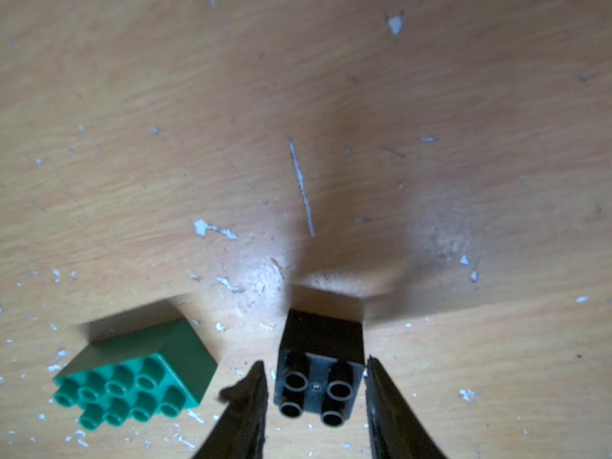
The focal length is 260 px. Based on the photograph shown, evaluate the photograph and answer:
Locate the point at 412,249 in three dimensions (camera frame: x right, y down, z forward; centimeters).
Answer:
(3.8, 0.6, 9.0)

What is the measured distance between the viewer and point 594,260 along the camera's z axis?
83 millimetres

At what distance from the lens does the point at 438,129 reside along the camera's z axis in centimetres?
7.4

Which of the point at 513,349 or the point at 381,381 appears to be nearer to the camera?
the point at 381,381

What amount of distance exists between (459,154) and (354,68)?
0.039m

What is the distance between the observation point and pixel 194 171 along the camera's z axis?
0.292ft

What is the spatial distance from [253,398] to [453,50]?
10.5 cm

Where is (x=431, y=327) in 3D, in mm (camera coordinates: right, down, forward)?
(50, 37, 103)

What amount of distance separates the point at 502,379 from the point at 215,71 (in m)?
0.154

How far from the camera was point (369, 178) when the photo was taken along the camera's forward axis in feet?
0.269

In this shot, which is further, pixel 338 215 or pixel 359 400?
pixel 359 400

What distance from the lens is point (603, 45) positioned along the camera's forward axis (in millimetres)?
62

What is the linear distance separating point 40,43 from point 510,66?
136 millimetres

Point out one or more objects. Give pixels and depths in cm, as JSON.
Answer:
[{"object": "teal brick", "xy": [145, 370], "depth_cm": 10.3}, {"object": "black brick", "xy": [319, 358], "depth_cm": 8.9}]

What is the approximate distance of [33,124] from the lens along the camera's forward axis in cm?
9.0

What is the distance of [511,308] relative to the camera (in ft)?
0.310

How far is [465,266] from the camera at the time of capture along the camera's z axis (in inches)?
3.55
